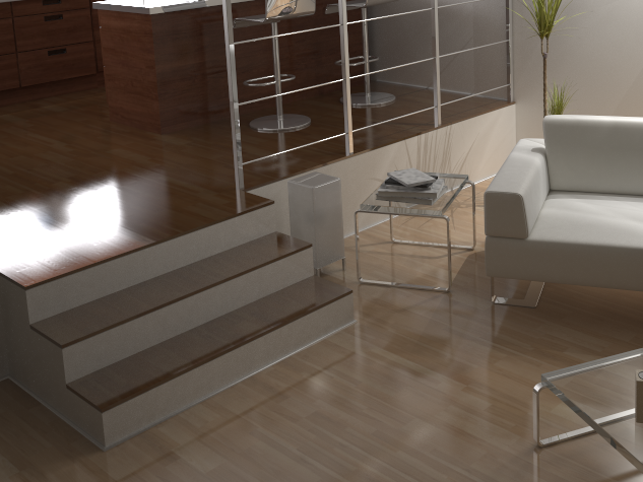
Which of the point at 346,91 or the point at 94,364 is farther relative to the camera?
the point at 346,91

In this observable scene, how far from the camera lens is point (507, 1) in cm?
557

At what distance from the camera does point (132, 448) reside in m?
3.30

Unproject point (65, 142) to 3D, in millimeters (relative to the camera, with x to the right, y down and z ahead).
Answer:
(-1549, -600, 5477)

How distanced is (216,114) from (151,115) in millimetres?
437

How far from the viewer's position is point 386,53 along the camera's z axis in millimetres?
6551

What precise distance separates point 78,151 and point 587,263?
3009 mm

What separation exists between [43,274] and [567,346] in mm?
2091

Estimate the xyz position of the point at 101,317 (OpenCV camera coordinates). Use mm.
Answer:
(-832, 274, 3556)

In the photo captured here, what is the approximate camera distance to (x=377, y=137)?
517cm

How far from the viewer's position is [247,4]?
5706 millimetres

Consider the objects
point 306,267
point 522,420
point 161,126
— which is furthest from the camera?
point 161,126

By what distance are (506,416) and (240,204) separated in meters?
1.58

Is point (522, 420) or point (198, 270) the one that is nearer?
point (522, 420)

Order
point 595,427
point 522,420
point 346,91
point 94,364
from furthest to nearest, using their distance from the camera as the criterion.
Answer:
point 346,91
point 94,364
point 522,420
point 595,427

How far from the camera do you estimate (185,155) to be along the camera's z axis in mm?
5045

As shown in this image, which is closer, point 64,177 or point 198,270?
point 198,270

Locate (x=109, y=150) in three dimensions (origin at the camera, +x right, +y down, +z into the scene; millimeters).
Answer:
(-1231, -527, 5242)

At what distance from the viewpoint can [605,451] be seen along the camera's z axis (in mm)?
3068

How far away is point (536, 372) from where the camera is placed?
3.54 meters

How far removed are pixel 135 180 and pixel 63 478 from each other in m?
1.84

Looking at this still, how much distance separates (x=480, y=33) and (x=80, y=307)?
3402 millimetres

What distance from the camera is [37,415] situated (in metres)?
3.53
